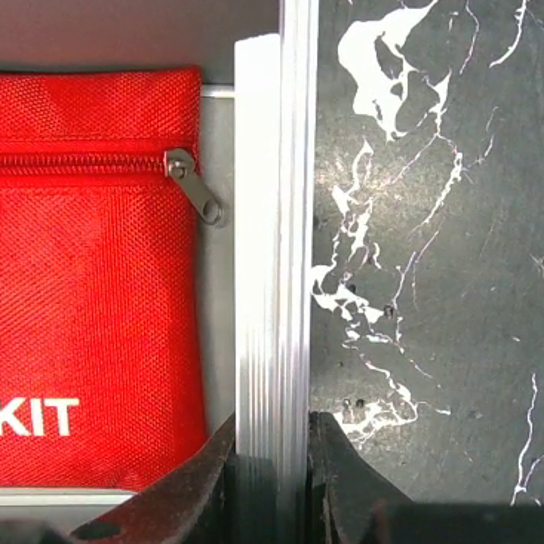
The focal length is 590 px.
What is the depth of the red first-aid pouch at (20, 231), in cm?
19.1
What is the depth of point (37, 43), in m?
0.17
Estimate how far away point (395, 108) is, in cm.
20.3
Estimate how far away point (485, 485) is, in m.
0.24
